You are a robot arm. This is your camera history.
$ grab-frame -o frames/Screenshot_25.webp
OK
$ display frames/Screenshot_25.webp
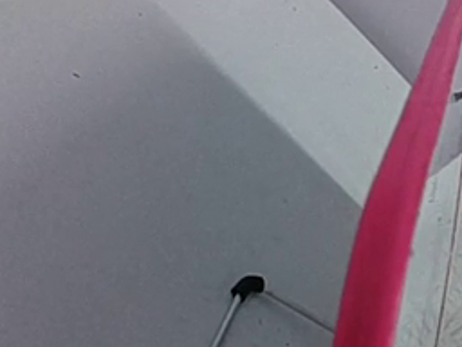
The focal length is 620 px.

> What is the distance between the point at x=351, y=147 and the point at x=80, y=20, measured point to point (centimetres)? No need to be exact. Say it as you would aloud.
twenty-nine centimetres
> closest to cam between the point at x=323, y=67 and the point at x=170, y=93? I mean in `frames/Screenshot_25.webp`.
the point at x=170, y=93
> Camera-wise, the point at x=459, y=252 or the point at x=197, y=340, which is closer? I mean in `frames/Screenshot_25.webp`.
the point at x=197, y=340
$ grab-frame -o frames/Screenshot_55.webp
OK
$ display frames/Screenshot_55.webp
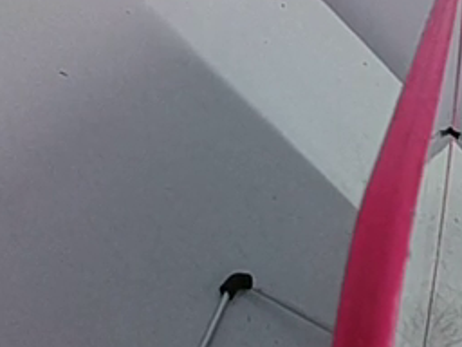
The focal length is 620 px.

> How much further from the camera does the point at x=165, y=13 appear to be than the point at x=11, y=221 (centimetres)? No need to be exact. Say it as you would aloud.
twenty-four centimetres
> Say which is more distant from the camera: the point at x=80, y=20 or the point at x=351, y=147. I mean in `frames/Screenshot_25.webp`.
the point at x=351, y=147
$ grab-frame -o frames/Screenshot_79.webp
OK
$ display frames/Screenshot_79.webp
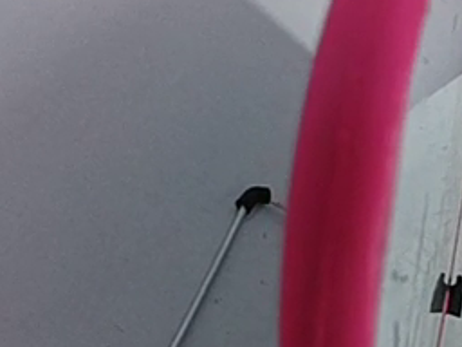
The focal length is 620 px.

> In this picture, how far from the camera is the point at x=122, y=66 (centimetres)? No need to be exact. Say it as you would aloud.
forty-two centimetres
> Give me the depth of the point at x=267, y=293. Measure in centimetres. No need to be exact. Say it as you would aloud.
thirty-six centimetres
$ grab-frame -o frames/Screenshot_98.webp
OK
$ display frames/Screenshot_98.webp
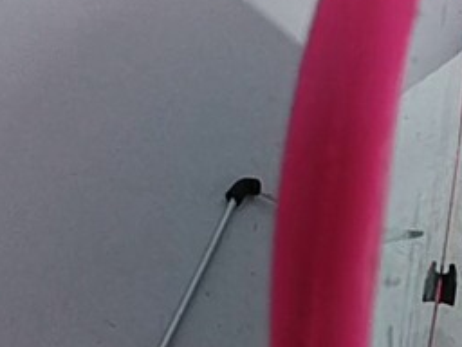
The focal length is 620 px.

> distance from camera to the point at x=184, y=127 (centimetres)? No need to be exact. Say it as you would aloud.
forty-one centimetres
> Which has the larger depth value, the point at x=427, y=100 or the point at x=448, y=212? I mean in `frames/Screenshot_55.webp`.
the point at x=448, y=212
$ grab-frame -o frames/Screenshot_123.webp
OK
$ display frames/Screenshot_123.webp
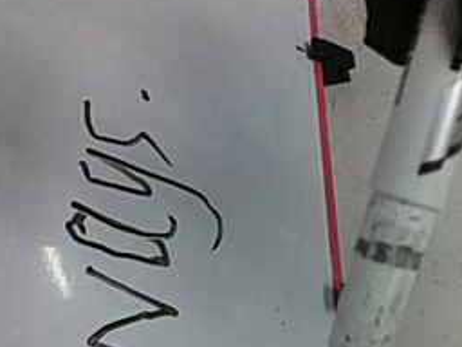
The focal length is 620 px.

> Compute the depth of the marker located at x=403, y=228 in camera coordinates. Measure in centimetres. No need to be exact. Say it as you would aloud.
seven centimetres
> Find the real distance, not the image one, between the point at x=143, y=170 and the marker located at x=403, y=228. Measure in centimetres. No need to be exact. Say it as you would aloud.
twenty-one centimetres
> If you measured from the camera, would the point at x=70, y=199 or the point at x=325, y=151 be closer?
the point at x=70, y=199
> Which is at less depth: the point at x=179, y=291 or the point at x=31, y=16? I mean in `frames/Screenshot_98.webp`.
the point at x=179, y=291
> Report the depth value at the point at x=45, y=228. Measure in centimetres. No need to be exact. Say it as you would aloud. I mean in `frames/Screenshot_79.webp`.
thirty-two centimetres
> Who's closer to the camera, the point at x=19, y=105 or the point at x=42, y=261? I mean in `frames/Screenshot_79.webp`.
the point at x=42, y=261
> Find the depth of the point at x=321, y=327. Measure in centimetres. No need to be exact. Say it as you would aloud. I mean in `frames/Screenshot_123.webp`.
twenty-nine centimetres
